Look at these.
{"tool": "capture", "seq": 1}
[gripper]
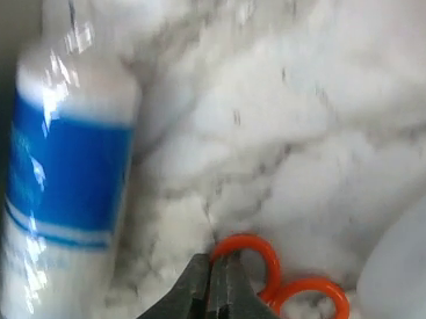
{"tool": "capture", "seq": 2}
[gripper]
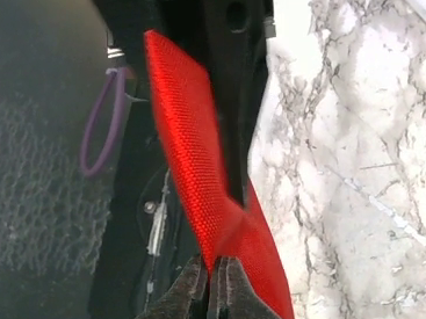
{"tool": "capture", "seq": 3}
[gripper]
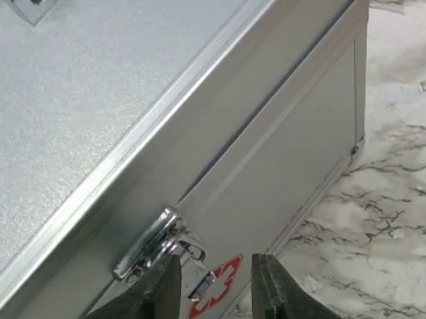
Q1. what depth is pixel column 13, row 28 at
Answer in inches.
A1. 6.5 inches

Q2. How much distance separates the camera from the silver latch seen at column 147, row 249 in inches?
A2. 5.7 inches

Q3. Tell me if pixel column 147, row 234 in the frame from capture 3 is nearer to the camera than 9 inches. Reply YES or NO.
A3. YES

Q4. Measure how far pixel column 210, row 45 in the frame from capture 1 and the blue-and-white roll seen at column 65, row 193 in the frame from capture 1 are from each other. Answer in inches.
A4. 2.2 inches

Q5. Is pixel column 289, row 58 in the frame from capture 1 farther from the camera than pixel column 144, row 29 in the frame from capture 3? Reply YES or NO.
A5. NO

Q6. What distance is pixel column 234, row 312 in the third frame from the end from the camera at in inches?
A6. 3.6 inches

